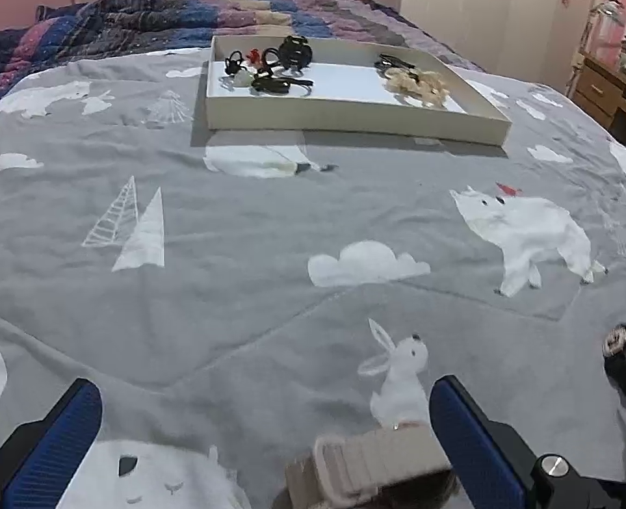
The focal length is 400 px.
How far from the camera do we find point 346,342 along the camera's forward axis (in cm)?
21.5

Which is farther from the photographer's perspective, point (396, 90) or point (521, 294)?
point (396, 90)

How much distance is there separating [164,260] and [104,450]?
0.124 metres

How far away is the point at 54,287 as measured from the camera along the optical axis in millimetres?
209

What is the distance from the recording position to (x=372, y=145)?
1.222 ft

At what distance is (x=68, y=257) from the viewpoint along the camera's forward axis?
0.227 m

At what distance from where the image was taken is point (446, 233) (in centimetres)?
29.2

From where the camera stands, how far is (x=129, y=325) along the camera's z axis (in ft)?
0.659

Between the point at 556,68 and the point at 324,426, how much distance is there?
10.991 ft

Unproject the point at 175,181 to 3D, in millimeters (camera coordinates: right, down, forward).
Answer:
(-105, -58, 296)

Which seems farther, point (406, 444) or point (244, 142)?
point (244, 142)

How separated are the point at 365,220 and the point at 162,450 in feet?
0.668

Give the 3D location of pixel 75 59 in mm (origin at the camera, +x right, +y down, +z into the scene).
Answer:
(-830, -724, 1141)

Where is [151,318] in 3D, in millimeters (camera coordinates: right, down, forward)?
(-89, 35, 207)

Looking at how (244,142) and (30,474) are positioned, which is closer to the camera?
(30,474)

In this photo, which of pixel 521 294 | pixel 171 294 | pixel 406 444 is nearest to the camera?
pixel 406 444

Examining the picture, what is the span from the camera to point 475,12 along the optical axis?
7.074 ft

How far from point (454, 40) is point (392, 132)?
2.477m

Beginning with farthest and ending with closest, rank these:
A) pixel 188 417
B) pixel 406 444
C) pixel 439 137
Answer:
pixel 439 137
pixel 188 417
pixel 406 444

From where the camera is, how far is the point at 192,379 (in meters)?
0.185

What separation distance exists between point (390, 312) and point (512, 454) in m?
0.160

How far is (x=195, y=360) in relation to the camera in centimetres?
19.4

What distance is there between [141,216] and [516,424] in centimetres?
27.5
